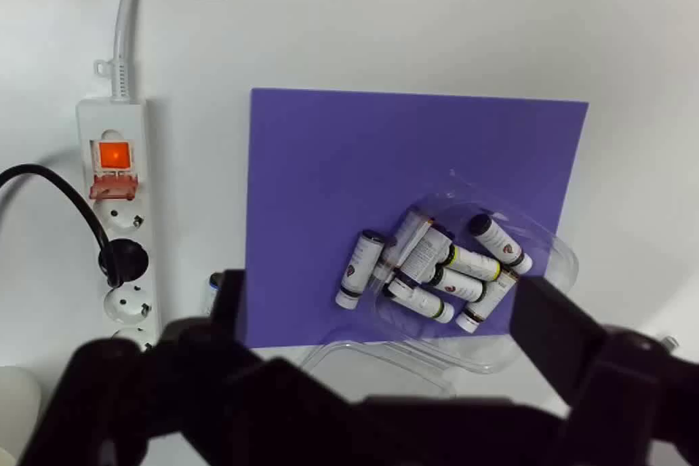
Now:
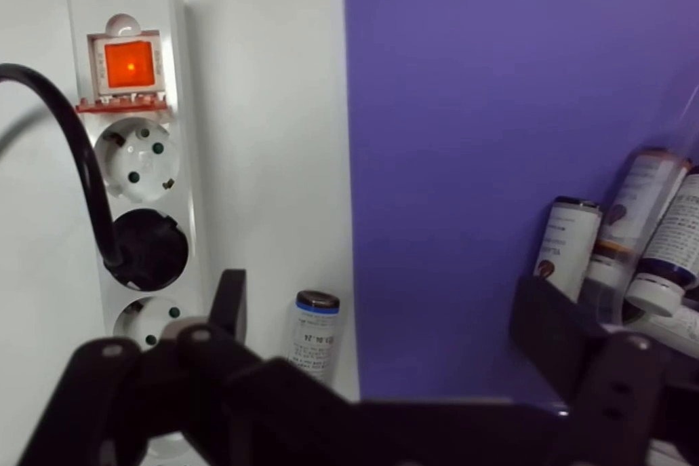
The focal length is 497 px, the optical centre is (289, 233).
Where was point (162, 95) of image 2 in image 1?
[134, 176]
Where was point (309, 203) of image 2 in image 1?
[220, 224]
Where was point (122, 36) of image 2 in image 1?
[110, 139]
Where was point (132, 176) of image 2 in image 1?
[113, 212]
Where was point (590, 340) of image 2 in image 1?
on the gripper
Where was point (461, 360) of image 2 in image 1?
[301, 311]
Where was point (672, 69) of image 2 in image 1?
[439, 161]
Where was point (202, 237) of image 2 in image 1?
[155, 243]
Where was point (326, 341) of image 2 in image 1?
hidden
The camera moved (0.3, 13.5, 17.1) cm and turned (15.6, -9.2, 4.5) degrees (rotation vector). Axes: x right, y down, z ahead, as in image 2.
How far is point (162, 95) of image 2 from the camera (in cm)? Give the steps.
Same point in image 1: (134, 176)
Lens distortion: small
Without the rotation = (134, 176) rotated by (-15.6, 9.2, -4.5) degrees = (219, 321)
Shift in y = 321 - 95 = 226 px
Pixels from centre = 321 - 233 = 88 px
Depth = (focal length * move down - pixels from centre * move ahead) / shift = (497 * 13.5 - 88 * 17.1) / 226 = (6709.5 - 1504.8) / 226 = 5204.7 / 226 = 23.0 cm
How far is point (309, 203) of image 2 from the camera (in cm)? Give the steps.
Same point in image 1: (220, 224)
Lens distortion: small
Without the rotation = (220, 224) rotated by (-15.6, 9.2, -4.5) degrees = (305, 364)
Shift in y = 364 - 203 = 161 px
Pixels from centre = 364 - 233 = 131 px
Depth = (focal length * move down - pixels from centre * move ahead) / shift = (497 * 13.5 - 131 * 17.1) / 161 = (6709.5 - 2240.1) / 161 = 4469.4 / 161 = 27.8 cm
